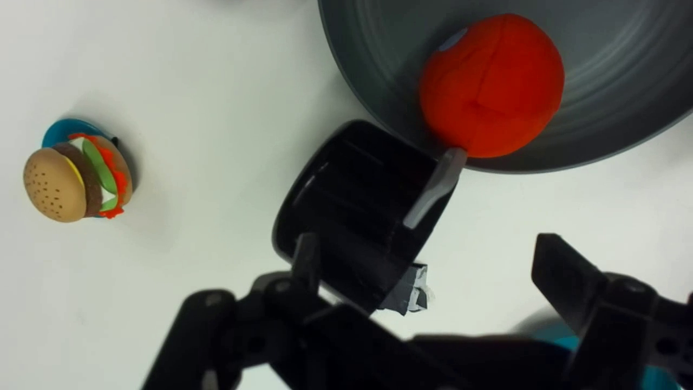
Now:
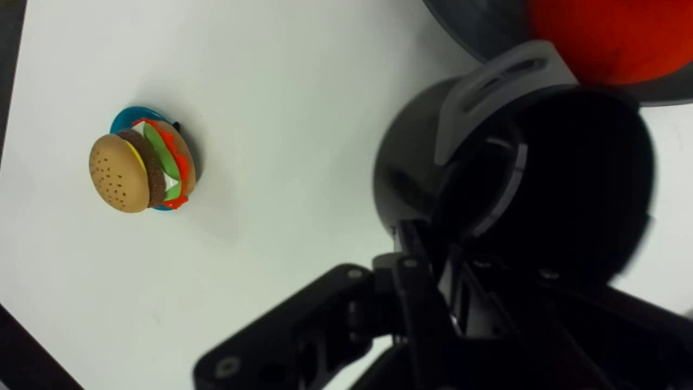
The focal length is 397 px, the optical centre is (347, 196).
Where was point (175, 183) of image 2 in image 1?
[112, 197]
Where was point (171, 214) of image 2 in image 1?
[106, 223]
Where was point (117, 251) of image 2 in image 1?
[42, 253]
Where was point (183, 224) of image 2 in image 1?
[116, 231]
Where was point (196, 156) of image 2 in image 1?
[133, 169]
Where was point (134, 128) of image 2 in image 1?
[72, 142]
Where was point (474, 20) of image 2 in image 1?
[378, 87]
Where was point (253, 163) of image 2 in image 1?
[189, 180]
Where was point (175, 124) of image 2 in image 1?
[113, 139]
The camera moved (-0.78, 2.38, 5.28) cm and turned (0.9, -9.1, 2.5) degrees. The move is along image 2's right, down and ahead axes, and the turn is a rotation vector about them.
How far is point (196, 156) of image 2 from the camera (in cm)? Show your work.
Match in image 1: (133, 169)
Lens distortion: small
With the camera's turn undone = (133, 169) rotated by (-0.9, 9.1, -2.5) degrees = (208, 184)
Parallax in y = 184 - 156 = 28 px
Pixels from centre = 184 - 196 = -12 px
Depth = (focal length * move down - pixels from centre * move ahead) / parallax = (397 * 2.38 - (-12) * 5.28) / 28 = (944.86 - (-63.36)) / 28 = 1008.22 / 28 = 36.0 cm
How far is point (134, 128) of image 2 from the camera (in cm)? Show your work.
Match in image 1: (72, 142)
Lens distortion: small
With the camera's turn undone = (72, 142) rotated by (-0.9, 9.1, -2.5) degrees = (155, 163)
Parallax in y = 163 - 128 = 35 px
Pixels from centre = 163 - 196 = -33 px
Depth = (focal length * move down - pixels from centre * move ahead) / parallax = (397 * 2.38 - (-33) * 5.28) / 35 = (944.86 - (-174.24)) / 35 = 1119.1 / 35 = 32.0 cm
